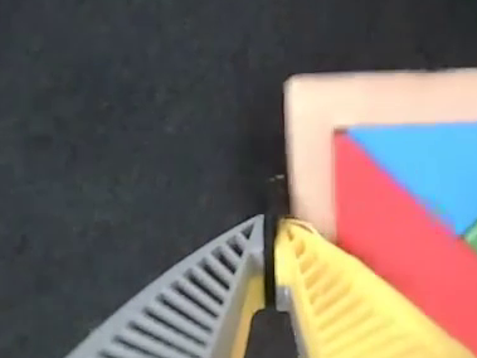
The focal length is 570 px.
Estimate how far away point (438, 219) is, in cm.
12.5
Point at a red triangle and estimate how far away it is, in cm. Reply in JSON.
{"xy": [385, 228], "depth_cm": 12.5}
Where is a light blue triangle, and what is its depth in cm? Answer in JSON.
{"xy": [458, 167], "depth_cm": 12.2}
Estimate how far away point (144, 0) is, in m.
0.114
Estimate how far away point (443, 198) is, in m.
0.124
